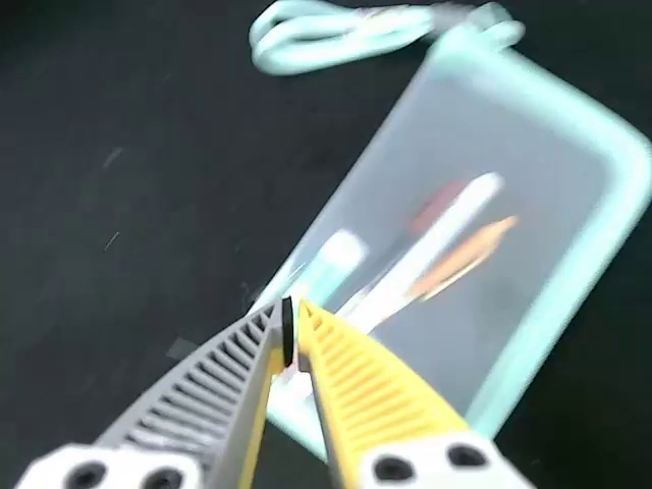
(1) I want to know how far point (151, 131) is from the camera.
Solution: 0.271m
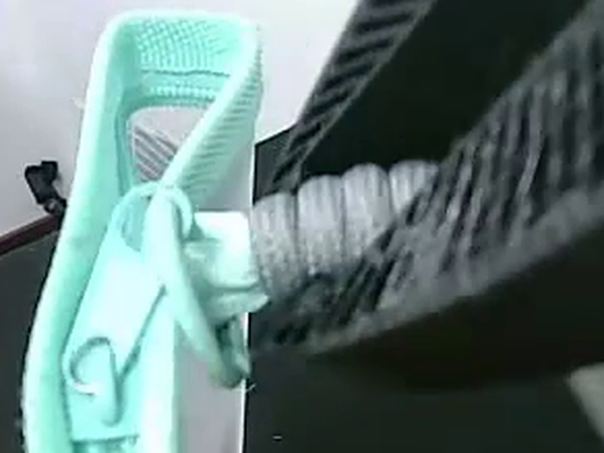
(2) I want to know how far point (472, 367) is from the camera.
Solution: 0.088m
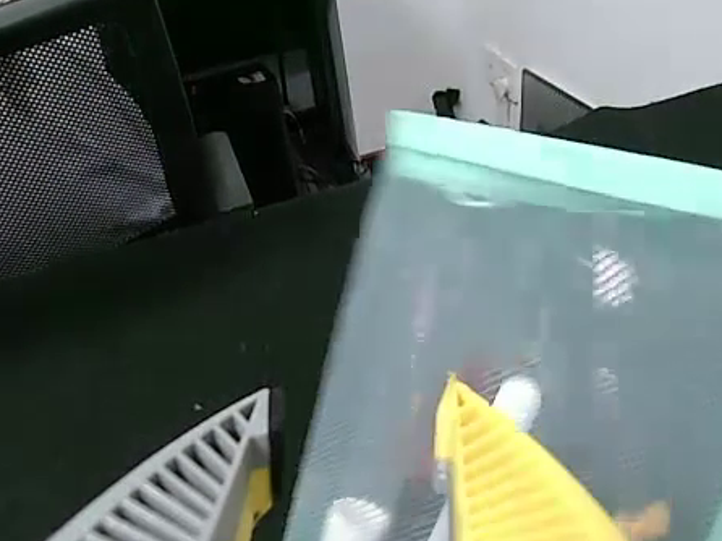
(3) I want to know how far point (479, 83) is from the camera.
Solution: 2.185m
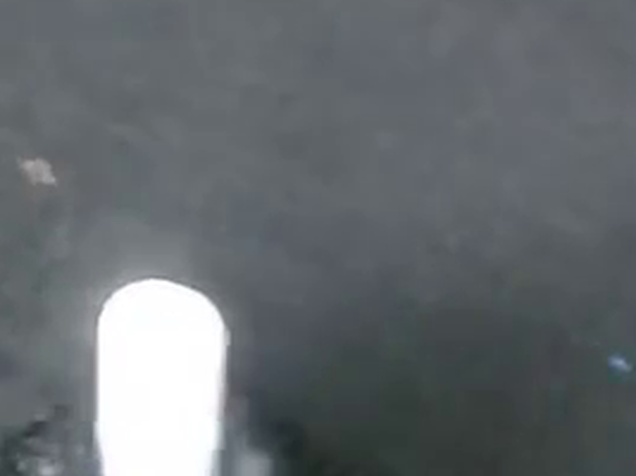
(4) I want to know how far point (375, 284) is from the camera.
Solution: 0.115m
